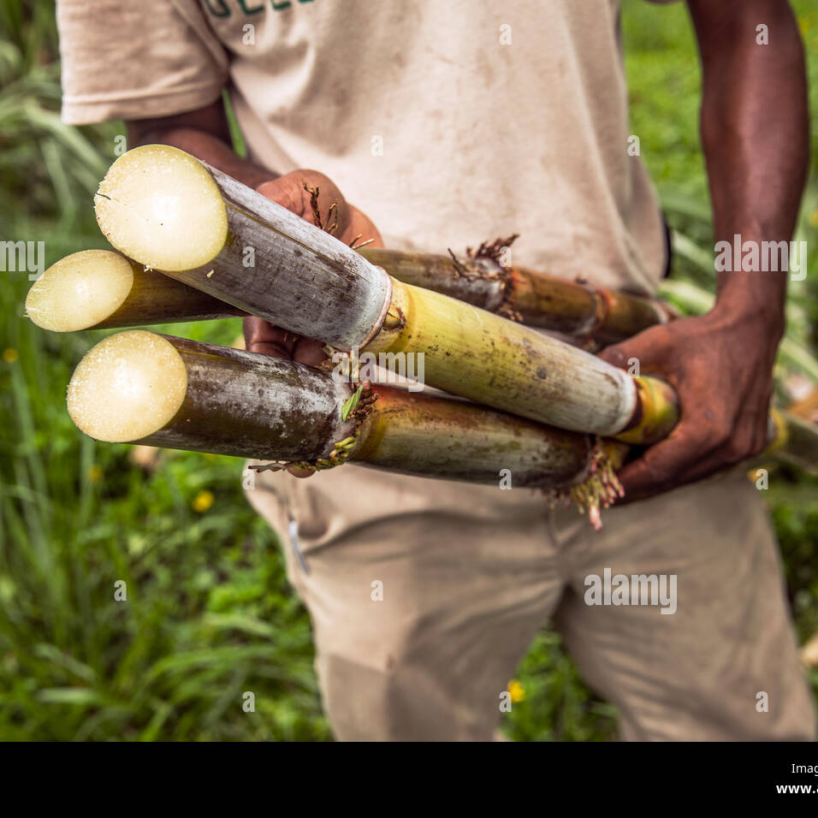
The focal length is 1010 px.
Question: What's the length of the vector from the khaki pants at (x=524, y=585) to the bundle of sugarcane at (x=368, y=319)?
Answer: 0.350 m

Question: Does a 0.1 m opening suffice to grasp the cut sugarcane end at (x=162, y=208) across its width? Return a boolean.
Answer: True

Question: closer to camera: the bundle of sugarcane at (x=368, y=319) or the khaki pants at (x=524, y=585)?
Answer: The bundle of sugarcane

